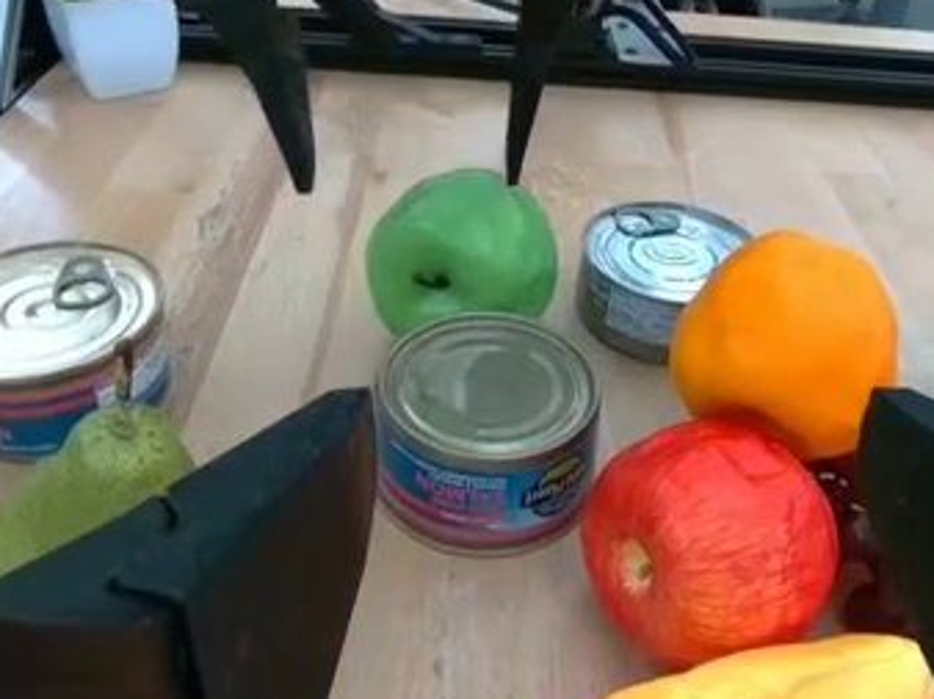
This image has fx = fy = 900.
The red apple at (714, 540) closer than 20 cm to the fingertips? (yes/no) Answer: Yes.
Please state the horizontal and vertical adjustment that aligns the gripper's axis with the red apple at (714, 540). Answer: Right by 3.9 cm and down by 9.6 cm.
